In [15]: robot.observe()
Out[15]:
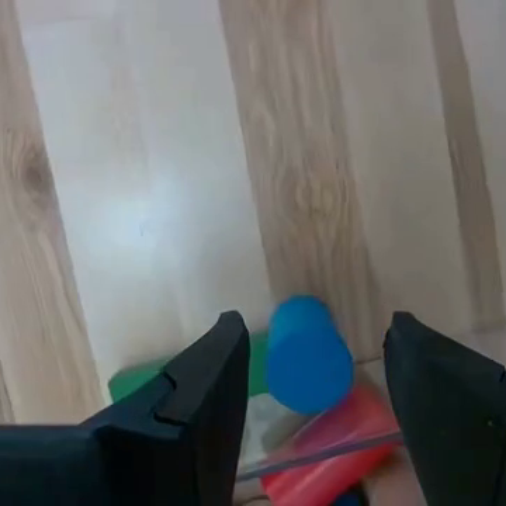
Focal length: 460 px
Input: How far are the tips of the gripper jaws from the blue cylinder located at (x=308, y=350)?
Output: About 1.7 inches.
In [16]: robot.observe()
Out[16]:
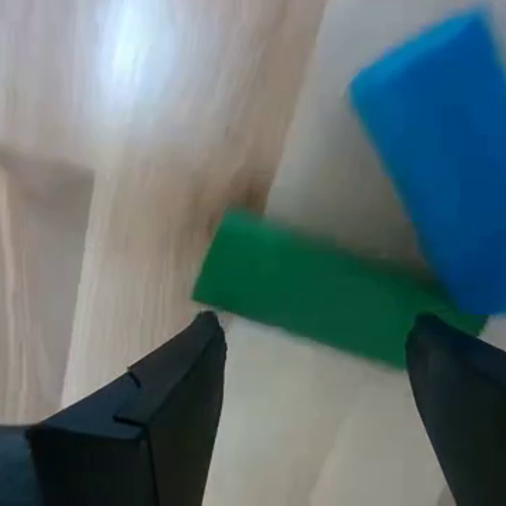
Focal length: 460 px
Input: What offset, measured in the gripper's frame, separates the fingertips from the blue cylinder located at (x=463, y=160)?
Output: Right by 1.1 inches, up by 1.7 inches, back by 0.1 inches.
